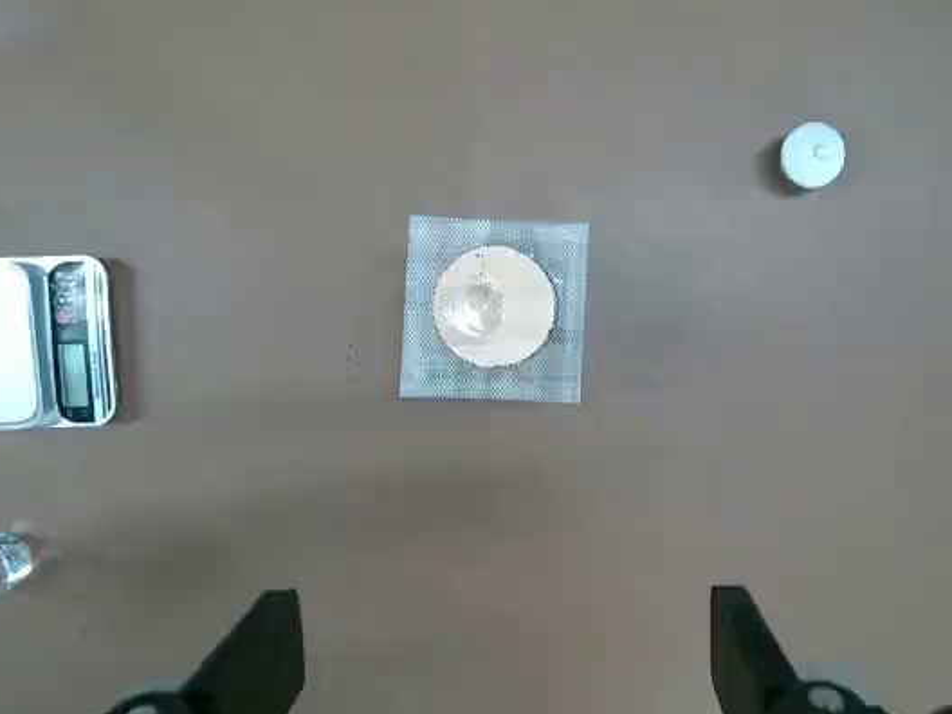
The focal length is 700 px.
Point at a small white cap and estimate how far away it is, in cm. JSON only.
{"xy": [810, 150], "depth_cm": 56.2}
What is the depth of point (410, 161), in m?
0.60
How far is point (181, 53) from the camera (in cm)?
60.0
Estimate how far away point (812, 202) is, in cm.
59.1
